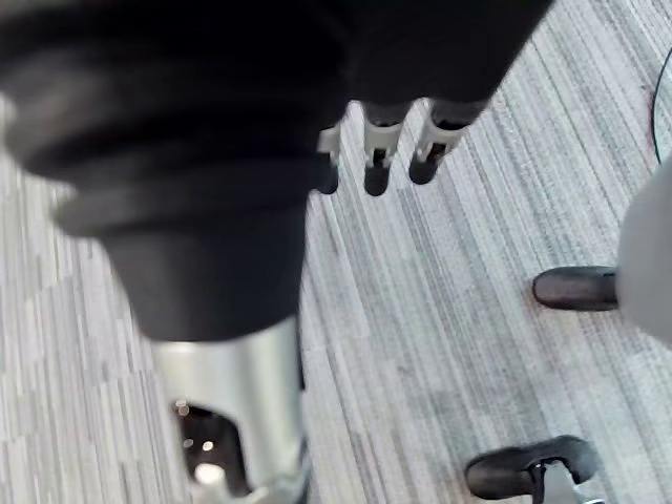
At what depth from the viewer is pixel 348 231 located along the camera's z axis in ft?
2.05

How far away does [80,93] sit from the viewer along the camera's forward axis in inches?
3.87

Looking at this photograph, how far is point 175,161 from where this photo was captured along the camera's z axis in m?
0.11

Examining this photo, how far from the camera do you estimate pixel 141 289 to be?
0.437 ft

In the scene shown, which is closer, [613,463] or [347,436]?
[613,463]

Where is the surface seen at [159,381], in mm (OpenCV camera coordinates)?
(-433, 303, 821)

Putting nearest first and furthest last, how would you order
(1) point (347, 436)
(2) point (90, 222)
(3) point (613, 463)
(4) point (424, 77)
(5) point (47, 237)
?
(4) point (424, 77) → (2) point (90, 222) → (3) point (613, 463) → (1) point (347, 436) → (5) point (47, 237)

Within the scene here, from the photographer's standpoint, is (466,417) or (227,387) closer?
(227,387)

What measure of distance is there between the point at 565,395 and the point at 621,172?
1.133ft

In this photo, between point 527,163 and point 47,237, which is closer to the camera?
point 527,163

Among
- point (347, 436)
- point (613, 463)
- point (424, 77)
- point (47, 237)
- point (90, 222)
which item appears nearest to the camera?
point (424, 77)

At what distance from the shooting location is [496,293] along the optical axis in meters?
0.52

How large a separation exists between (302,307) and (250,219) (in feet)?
1.77

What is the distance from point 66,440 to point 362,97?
4.431ft

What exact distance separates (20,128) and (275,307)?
0.351ft

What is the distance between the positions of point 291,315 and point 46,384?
4.382 ft

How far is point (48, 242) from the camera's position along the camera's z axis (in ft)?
3.60

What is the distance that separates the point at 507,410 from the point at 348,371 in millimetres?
265

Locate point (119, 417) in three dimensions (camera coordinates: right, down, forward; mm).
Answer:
(-575, 425, 879)

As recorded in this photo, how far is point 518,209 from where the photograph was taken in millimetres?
518

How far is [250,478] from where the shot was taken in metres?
0.15

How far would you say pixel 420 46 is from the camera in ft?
0.24

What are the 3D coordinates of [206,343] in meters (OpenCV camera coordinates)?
(-0.051, 0.034, 0.135)
